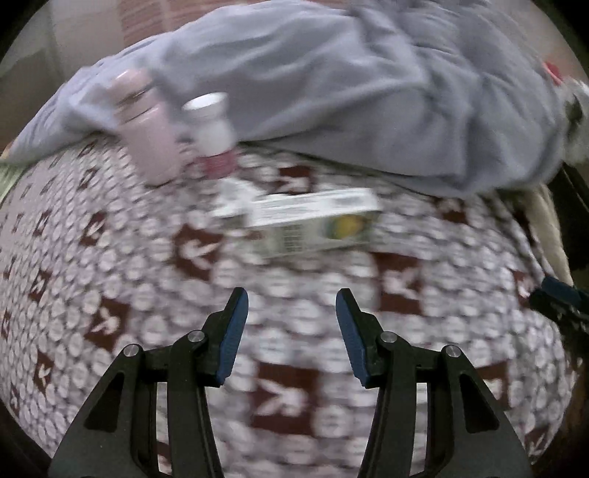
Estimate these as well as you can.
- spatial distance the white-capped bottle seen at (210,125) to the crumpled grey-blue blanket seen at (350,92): 14.8 cm
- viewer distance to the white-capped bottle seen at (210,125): 21.1 cm
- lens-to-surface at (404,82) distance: 16.2 cm
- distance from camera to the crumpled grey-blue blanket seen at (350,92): 17.7 cm
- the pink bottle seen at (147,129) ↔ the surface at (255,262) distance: 20.1 cm
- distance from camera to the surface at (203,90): 24.2 cm
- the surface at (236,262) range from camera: 20.6 cm
